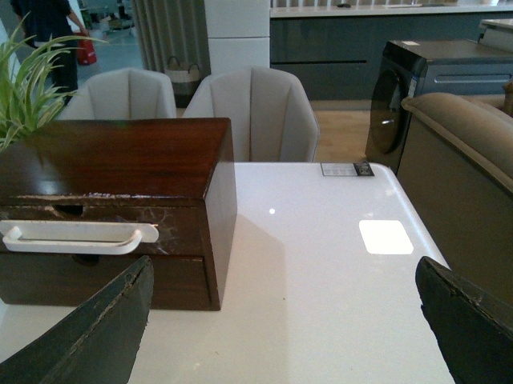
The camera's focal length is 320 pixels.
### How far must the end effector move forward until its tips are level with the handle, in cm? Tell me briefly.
Something like 24.2 cm.

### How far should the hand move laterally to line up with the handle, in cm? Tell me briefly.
Should be 23.4 cm to the left.

